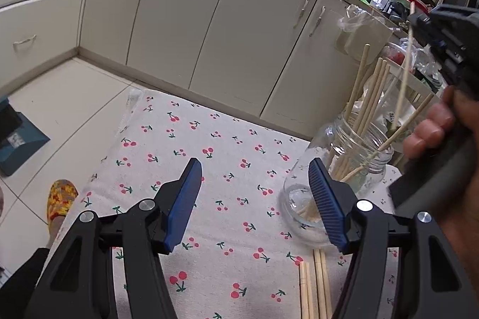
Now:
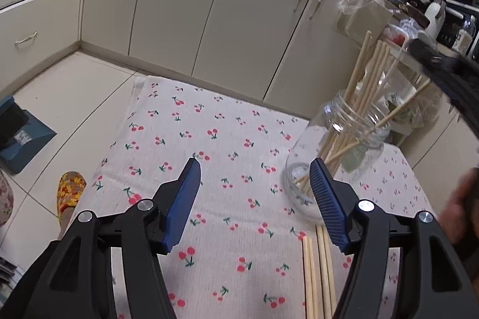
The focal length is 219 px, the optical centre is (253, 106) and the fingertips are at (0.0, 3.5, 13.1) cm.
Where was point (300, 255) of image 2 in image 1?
[297, 281]
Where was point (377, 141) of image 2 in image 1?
[380, 165]
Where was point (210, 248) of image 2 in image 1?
[203, 273]
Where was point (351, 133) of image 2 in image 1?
[351, 155]
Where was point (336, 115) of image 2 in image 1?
[338, 136]
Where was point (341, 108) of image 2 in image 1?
[342, 130]
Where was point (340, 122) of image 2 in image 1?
[341, 145]
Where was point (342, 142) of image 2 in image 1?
[342, 163]
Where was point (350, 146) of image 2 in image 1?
[353, 172]
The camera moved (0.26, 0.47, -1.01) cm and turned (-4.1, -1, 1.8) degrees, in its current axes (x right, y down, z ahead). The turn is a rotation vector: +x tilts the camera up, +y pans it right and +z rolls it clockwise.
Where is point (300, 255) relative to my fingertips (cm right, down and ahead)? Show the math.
Match in image 1: (297, 281)
Lens distortion: too large to triangulate
Depth by eye: about 16.8 cm
Right of the camera: about 4.4 cm
Down from the camera: about 14.0 cm
From the fingertips = (right, down, depth) - fingertips = (4.4, 14.0, 16.8) - (0.0, 3.5, 13.1) = (4.4, 10.5, 3.7) cm
Would closing now pinch that exact spot? no
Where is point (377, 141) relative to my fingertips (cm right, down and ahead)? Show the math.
Match in image 1: (380, 165)
Lens distortion: too large to triangulate
Depth by eye: about 18.2 cm
Right of the camera: about 11.8 cm
Down from the camera: about 3.2 cm
From the fingertips = (right, down, depth) - fingertips = (11.8, 3.2, 18.2) - (0.0, 3.5, 13.1) = (11.8, -0.3, 5.1) cm
Would closing now pinch that exact spot? no
